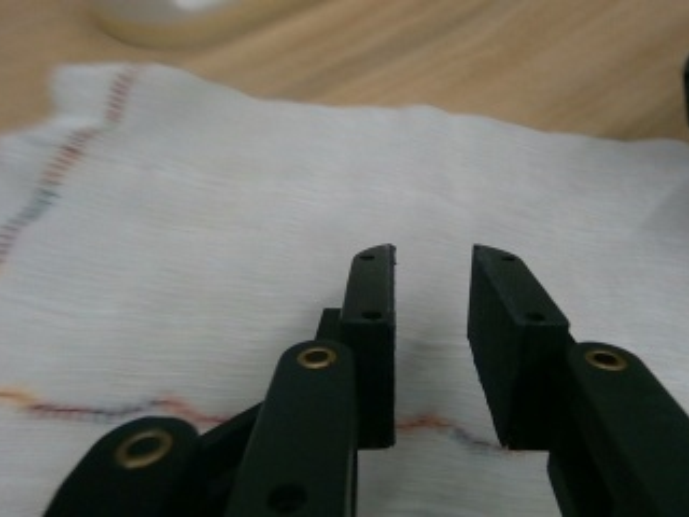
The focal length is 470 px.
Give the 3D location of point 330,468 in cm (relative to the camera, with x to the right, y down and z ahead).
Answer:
(-0.1, 2.3, 5.0)

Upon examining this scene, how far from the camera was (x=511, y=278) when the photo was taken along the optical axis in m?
0.084

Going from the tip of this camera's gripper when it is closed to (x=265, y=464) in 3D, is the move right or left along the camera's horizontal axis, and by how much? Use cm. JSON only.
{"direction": "left", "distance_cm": 2.9}

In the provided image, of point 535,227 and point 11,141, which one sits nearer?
point 535,227

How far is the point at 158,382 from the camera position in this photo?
12.9 cm

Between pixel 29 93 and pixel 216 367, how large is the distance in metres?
0.141

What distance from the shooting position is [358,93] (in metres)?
0.191

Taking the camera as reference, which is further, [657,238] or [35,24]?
[35,24]

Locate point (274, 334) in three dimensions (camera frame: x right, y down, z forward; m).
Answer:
(-0.019, 0.022, 0.134)

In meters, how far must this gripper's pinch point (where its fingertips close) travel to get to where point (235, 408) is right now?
0.058

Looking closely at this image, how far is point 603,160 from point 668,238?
38 millimetres

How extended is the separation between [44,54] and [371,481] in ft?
0.692

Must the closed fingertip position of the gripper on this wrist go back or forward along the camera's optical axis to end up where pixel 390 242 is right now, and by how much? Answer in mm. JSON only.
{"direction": "forward", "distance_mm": 38}

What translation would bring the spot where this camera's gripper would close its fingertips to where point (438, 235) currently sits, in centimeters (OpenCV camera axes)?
(1.1, -1.5, 3.9)

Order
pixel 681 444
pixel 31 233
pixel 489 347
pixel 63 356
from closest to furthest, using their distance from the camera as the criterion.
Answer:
pixel 681 444 < pixel 489 347 < pixel 63 356 < pixel 31 233

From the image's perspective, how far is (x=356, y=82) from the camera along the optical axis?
19.4 cm

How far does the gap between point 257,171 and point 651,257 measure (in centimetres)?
13.7

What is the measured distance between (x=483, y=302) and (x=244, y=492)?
5.7 centimetres

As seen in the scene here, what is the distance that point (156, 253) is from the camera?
150mm

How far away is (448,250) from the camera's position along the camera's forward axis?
5.81 inches

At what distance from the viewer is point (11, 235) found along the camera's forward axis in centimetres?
15.5

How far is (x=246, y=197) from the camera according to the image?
0.161m

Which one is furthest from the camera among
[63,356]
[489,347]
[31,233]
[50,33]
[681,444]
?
[50,33]

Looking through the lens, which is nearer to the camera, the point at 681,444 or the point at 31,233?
the point at 681,444

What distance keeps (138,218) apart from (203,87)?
6.7cm

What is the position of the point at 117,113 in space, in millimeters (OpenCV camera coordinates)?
(-85, -55, 185)

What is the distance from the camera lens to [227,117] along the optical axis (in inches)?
7.20
